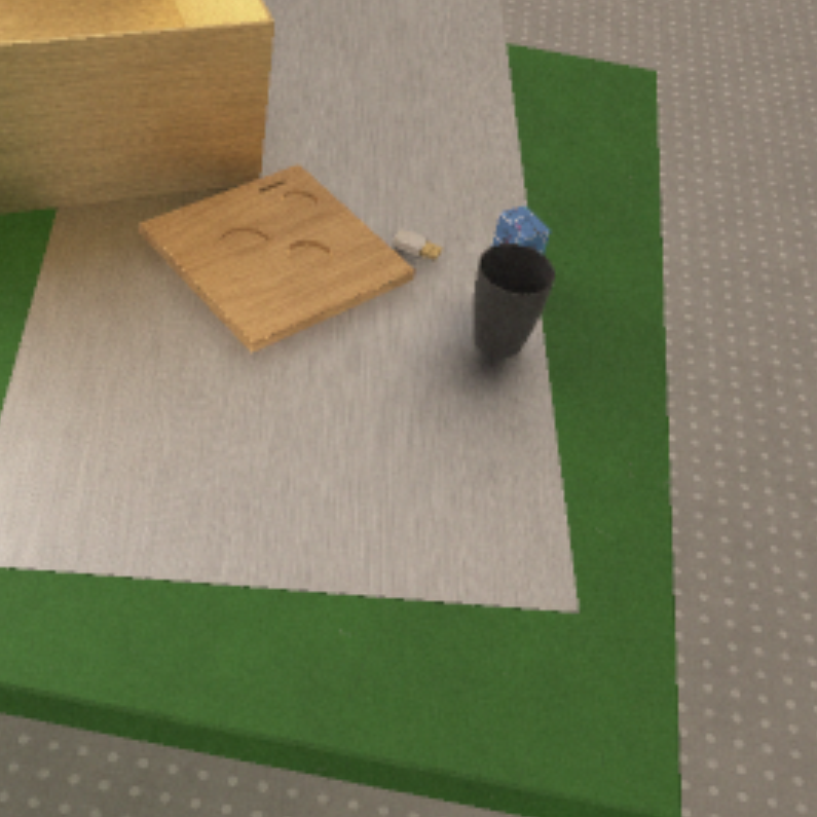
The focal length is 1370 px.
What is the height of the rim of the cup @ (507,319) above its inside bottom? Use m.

0.06 meters

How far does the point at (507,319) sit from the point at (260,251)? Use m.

0.19 meters

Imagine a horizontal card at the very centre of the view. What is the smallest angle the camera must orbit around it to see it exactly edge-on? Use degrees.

47 deg

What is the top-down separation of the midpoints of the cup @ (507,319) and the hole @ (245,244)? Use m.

0.19 meters

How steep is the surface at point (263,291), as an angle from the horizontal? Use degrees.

0 deg

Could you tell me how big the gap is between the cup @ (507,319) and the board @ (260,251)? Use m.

0.06 meters

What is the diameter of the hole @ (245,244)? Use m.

0.04 meters

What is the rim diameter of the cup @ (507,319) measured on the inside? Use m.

0.05 meters

